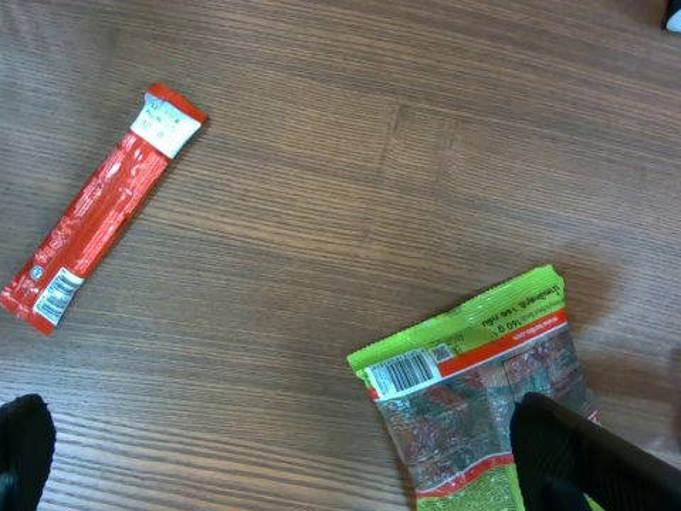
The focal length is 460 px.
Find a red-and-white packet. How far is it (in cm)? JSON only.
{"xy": [36, 297], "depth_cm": 25.4}
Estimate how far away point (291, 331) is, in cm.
27.8
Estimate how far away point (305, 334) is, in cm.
28.0
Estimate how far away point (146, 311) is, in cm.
26.8
